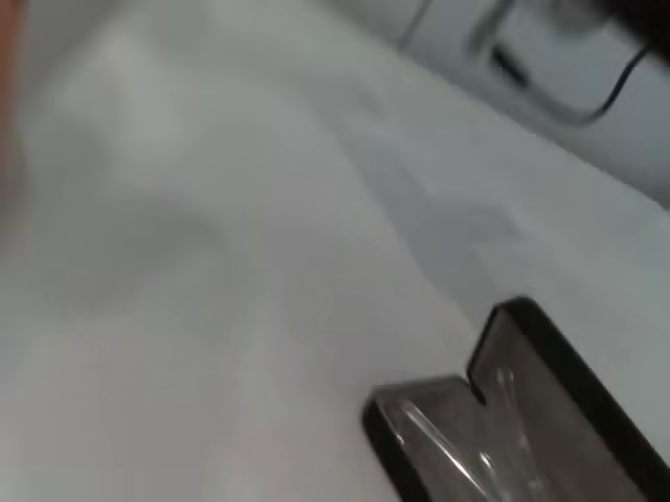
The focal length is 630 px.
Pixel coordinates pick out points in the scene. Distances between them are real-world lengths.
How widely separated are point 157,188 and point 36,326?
0.315 feet

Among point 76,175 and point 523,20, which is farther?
point 523,20

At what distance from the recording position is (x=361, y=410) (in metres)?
0.28

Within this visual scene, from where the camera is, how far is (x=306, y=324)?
0.974ft

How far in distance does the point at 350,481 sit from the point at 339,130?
0.829 ft

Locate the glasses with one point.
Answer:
[450, 451]

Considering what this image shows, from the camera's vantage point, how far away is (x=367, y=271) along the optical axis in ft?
1.14

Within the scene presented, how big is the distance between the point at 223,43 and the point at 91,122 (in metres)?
0.15

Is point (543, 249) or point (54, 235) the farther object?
point (543, 249)

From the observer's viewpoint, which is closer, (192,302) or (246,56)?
(192,302)

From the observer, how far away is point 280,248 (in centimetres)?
32.1

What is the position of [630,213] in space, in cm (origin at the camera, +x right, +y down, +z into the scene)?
(30.4, -4.1, 67.4)

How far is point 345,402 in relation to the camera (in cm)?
27.9

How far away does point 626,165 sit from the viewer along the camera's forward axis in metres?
0.72

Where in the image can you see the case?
(503,335)

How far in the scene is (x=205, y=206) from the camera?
0.31m

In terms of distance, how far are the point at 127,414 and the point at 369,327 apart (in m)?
0.13

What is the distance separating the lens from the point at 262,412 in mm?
253

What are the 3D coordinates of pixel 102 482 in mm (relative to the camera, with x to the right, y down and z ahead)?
(-77, 73, 204)
